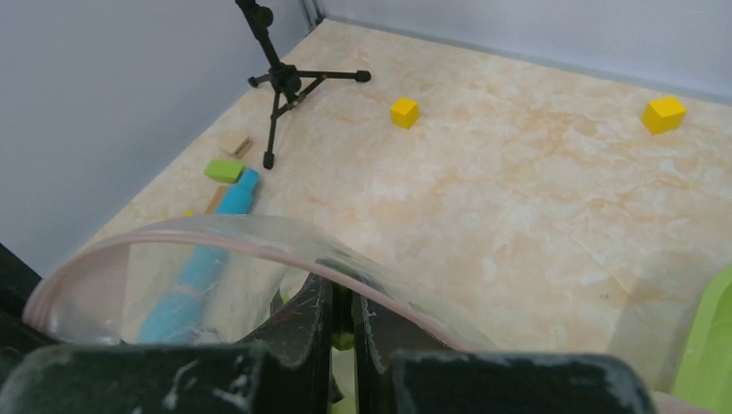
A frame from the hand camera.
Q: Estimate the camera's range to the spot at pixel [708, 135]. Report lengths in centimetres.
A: Approximately 41.4cm.
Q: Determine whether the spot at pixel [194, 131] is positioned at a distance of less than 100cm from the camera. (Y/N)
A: Y.
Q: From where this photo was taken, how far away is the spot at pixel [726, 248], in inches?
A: I'd estimate 13.7in.
